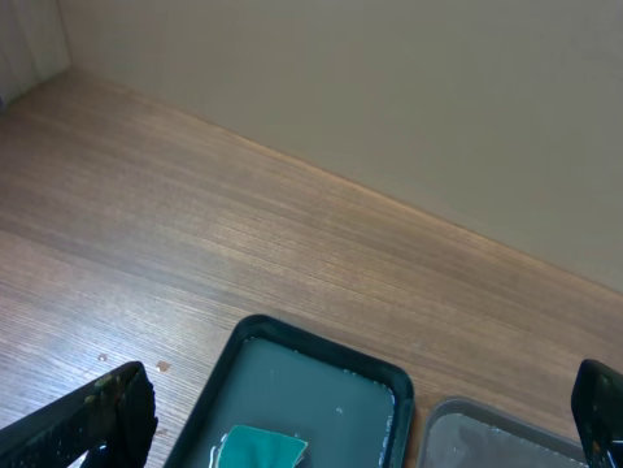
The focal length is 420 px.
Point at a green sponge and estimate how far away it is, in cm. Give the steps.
Location: (255, 447)
Edges: (222, 446), (305, 446)
Apparent span = 305 - 222 = 83 px
True span ~ 6.9 cm
Depth = focal length * true span / apparent span = 420 * 6.9 / 83 = 34.9 cm
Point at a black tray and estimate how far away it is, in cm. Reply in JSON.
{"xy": [264, 326], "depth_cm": 43.4}
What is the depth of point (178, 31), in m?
0.539
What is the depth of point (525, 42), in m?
0.435
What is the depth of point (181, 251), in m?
0.485
